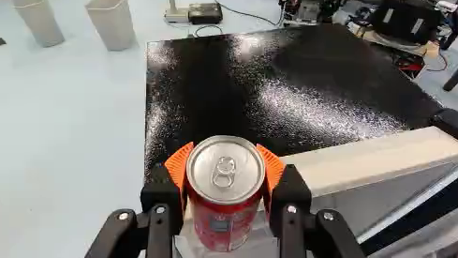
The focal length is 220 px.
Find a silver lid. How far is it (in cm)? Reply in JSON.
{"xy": [224, 166], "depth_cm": 16.1}
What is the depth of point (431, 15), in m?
1.206
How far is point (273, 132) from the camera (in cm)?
32.1
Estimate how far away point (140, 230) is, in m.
0.120
